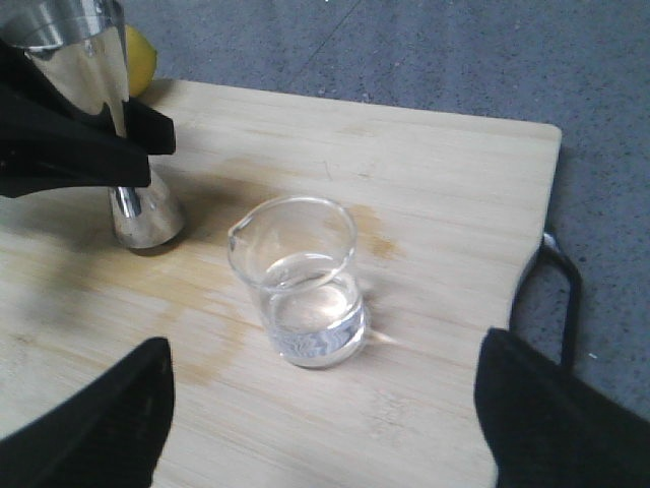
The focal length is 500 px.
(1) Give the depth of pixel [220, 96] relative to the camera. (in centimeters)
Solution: 38.2cm.
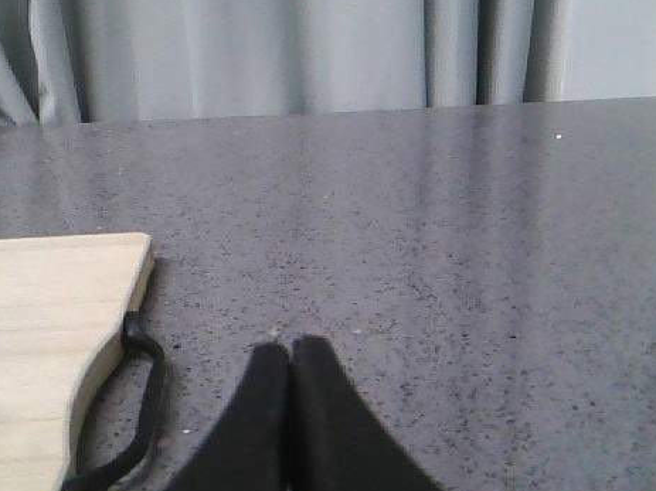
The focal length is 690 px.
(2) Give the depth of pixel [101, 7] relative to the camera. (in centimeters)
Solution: 66.3cm.
